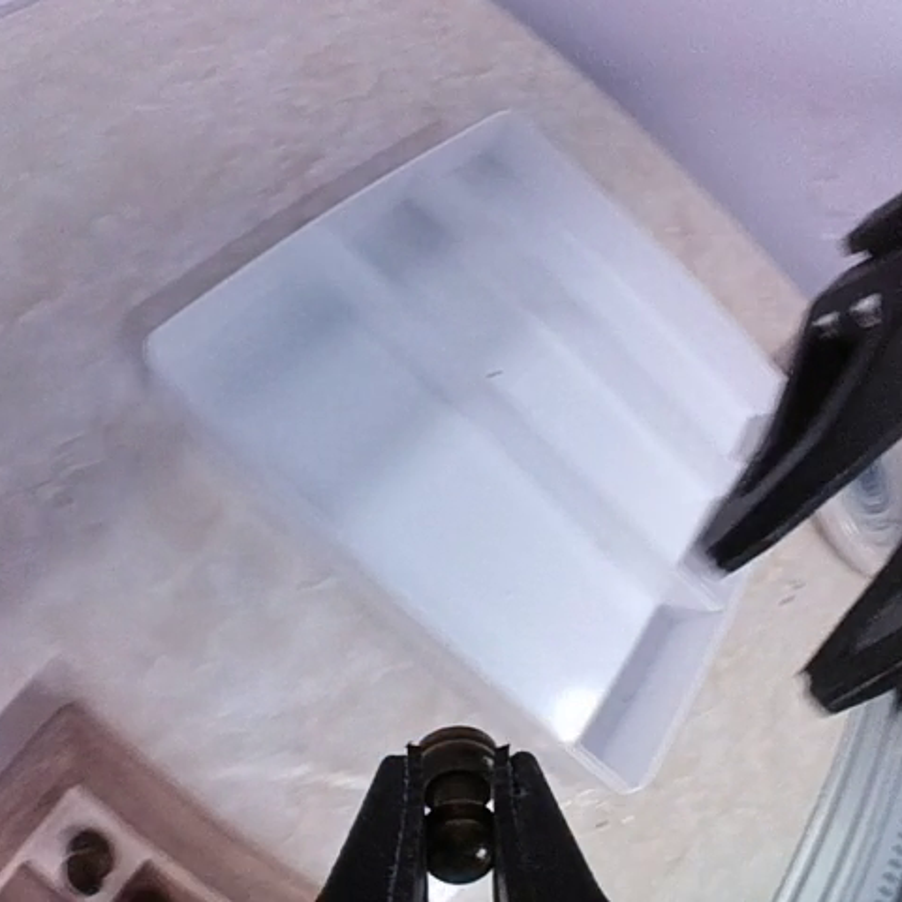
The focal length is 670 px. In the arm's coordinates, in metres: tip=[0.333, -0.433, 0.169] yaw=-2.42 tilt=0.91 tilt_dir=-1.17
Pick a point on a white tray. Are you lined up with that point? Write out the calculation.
White tray: pixel (497, 403)
Spot straight below the gripper: (455, 780)
Error right in the picture ≈ 0.089 m
Error up in the picture ≈ 0.156 m
Picture right, in the arm's axes = (cos(yaw), sin(yaw)) = (cos(-2.42), sin(-2.42)) = (-0.751, -0.661)
Picture up, in the arm's axes = (-sin(yaw), cos(yaw)) = (0.661, -0.751)
Move = error right * picture right + error up * picture up = 0.089 * (-0.751, -0.661) + 0.156 * (0.661, -0.751) = (0.036, -0.176) m
New position = tip + move = (0.333, -0.433) + (0.036, -0.176) = (0.369, -0.609) m
Distance to move = sqrt(0.036^2 + (-0.176)^2) = 0.180 m
Lined up (within 0.02 m)? 0.180 >= 0.02, so no
